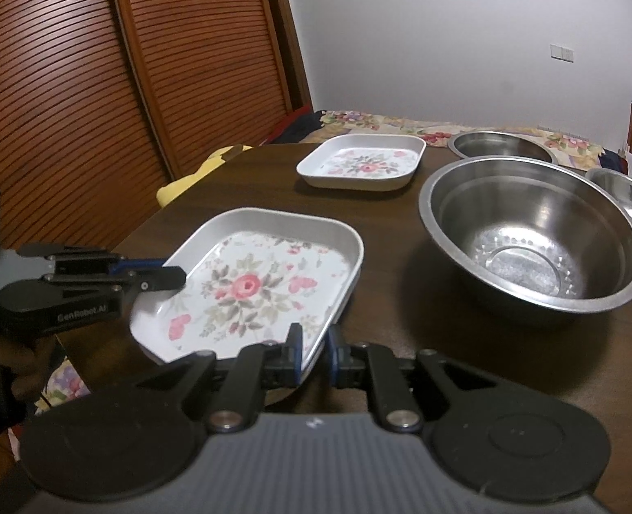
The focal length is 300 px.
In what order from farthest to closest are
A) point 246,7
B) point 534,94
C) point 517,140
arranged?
point 534,94
point 246,7
point 517,140

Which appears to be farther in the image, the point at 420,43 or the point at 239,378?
the point at 420,43

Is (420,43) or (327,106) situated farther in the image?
(327,106)

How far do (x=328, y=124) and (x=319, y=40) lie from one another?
44.43 inches

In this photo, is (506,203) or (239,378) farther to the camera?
(506,203)

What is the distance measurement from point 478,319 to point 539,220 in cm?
11.9

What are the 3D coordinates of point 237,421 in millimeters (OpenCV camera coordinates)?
(-16, 34, 55)

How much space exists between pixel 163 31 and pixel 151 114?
301 millimetres

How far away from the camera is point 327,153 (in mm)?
409

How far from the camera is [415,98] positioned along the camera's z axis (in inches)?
74.46

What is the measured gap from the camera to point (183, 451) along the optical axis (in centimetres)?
4.3

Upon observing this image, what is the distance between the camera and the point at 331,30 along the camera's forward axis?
180.0 centimetres

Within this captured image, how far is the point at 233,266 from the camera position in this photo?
0.690 feet

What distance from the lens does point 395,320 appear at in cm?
19.3

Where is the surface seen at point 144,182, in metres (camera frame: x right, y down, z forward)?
(-0.548, -0.239, 0.834)

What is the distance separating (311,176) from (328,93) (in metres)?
2.215

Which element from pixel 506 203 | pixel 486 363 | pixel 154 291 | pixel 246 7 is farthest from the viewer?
pixel 246 7

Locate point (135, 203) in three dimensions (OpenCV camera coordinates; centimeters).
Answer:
(-56.9, -17.1, 82.2)

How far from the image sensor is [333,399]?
15.6 cm

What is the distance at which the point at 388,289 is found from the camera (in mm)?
217

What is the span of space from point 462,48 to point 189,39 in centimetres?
169.0

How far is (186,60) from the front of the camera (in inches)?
31.61

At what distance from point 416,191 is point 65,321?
333mm
